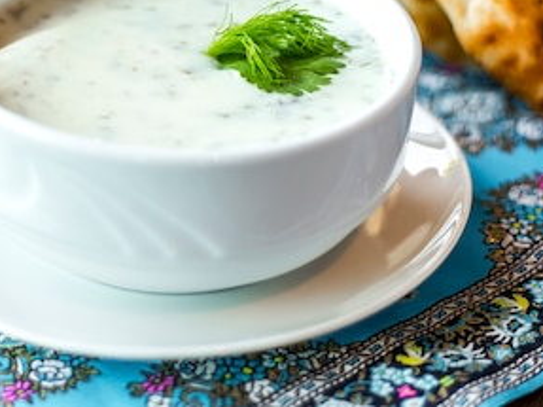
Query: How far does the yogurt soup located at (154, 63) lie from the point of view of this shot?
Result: Roughly 21.7 inches.
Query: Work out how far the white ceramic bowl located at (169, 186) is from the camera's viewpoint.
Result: The white ceramic bowl located at (169, 186) sits about 19.4 inches away.
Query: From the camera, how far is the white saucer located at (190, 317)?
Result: Around 20.2 inches.
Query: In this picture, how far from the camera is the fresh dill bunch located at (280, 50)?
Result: 21.5 inches.
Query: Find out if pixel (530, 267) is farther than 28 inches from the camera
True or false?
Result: False
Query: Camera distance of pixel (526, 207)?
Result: I'd say 23.2 inches.
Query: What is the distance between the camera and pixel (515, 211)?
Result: Pixel (515, 211) sits about 23.1 inches away.
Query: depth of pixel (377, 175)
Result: Close to 20.4 inches.
